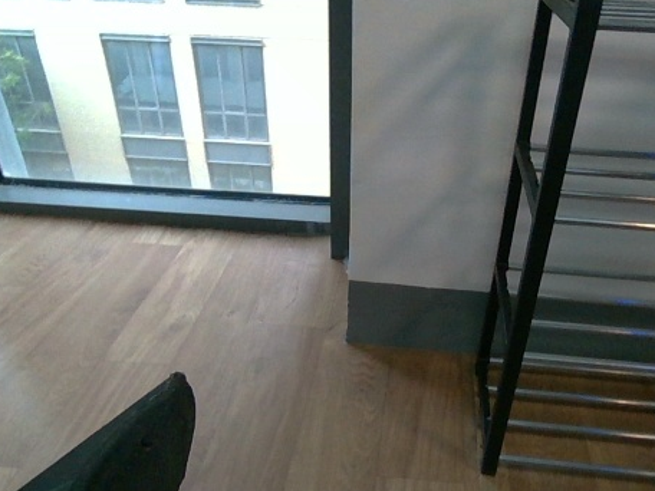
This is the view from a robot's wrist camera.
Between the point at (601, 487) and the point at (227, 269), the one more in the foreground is the point at (601, 487).
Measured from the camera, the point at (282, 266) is 1.10m away.
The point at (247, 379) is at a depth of 0.82m.
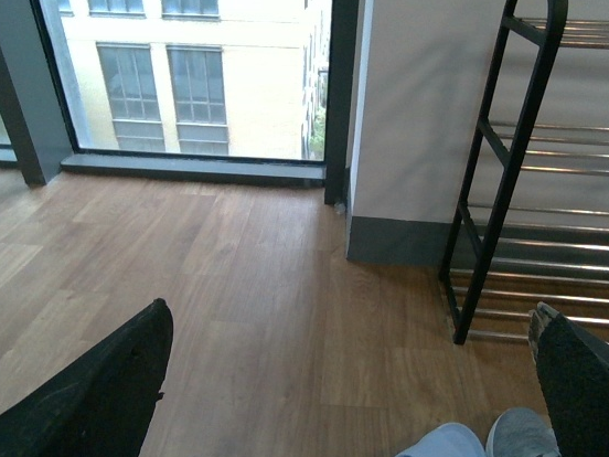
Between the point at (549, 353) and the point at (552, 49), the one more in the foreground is the point at (549, 353).
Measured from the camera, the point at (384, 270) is 0.91m away.
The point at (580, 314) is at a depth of 0.79m.
